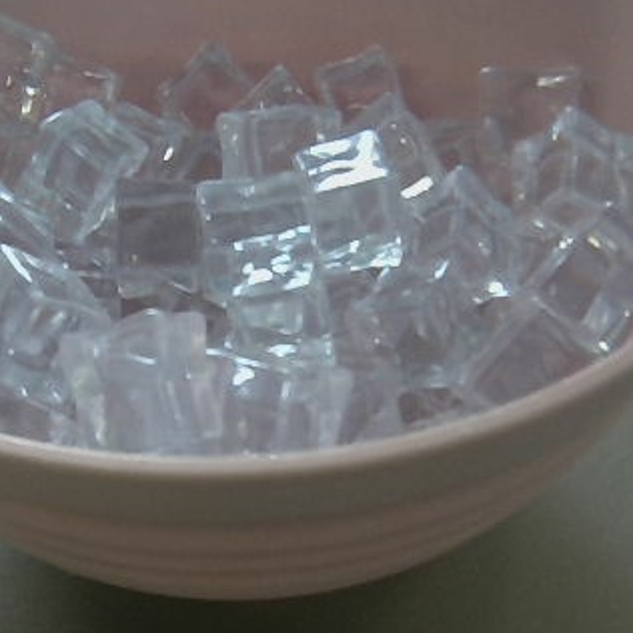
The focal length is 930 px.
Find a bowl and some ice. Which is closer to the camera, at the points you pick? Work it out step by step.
Bowl: pixel (299, 523), depth ≈ 13.1 cm
Ice: pixel (357, 205), depth ≈ 20.6 cm
Compare the depths: 13.1 < 20.6
Closer to the camera: bowl
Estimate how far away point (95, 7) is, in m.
0.252
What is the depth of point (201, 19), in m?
0.259
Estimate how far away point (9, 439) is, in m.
0.125
